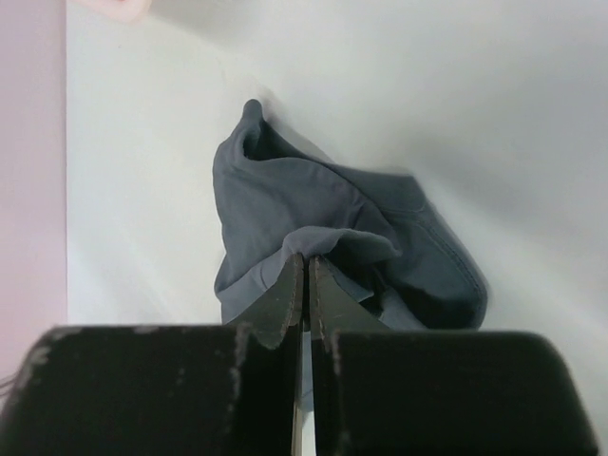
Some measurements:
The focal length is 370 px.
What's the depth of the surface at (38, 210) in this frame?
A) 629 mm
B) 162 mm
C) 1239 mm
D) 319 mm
A)
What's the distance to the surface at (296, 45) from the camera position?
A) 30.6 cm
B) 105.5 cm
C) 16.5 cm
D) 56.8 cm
A)
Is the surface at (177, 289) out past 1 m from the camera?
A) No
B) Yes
A)
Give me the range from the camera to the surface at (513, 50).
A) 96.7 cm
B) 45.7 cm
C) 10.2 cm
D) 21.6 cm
D)
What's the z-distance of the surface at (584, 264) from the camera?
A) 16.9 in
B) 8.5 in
B)
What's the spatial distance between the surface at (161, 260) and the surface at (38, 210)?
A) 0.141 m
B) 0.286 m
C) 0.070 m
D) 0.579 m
B)
